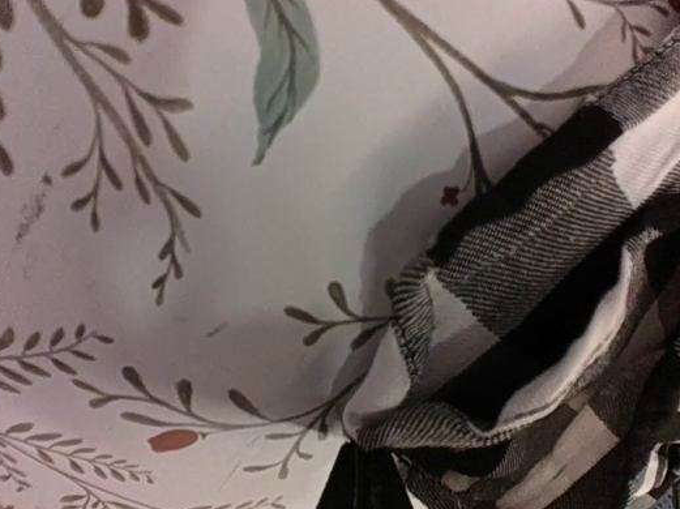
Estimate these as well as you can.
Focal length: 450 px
estimated depth of the point at (232,372)	3.2 inches
measured distance the point at (629,93) to the point at (306,112)	2.5 inches
true distance the point at (477,20) to the point at (232,372)	3.0 inches
range the point at (187,306) to the point at (538,28)	3.0 inches
distance from camera to the point at (610,73)	3.0 inches
